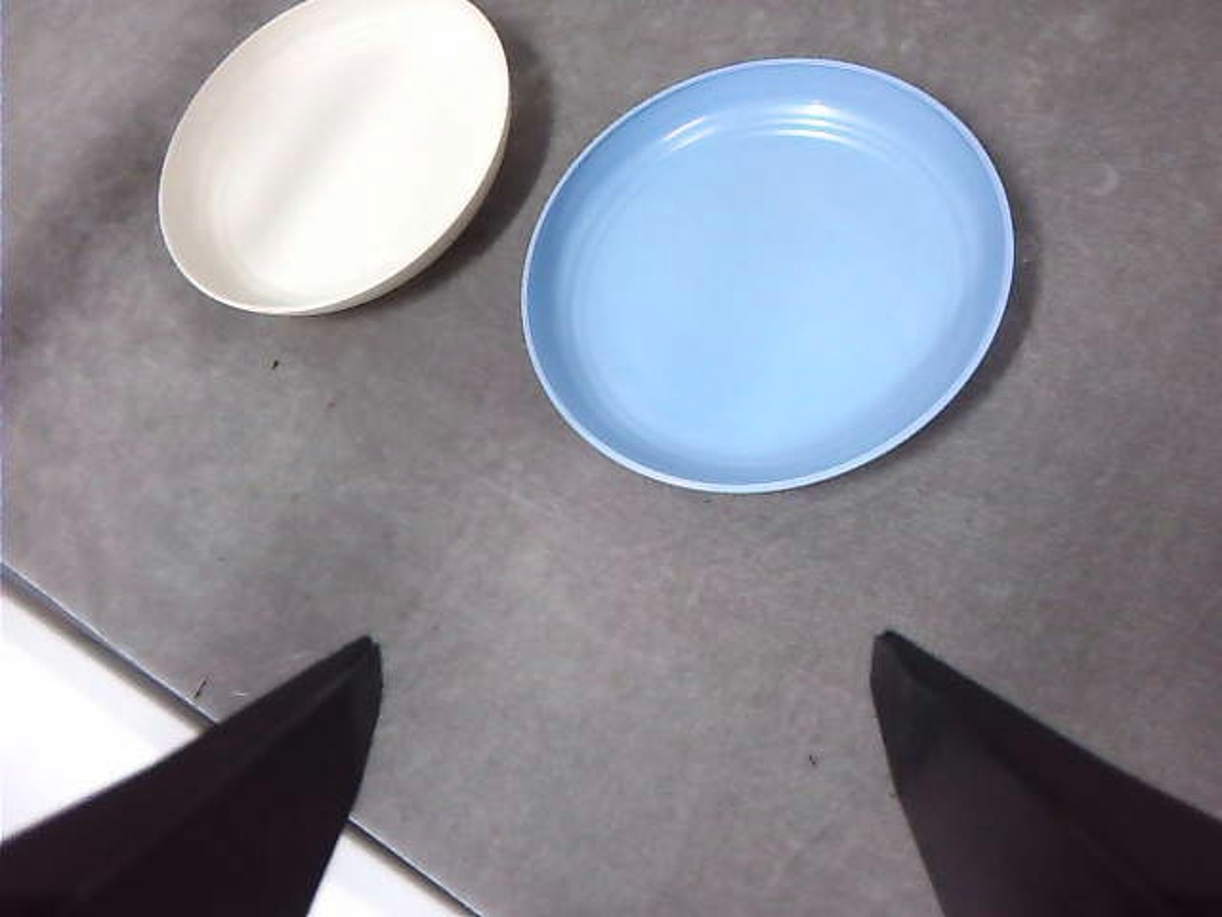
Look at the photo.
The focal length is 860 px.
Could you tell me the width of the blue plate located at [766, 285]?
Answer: 0.196 m
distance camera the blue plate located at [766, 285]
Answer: 0.368 m
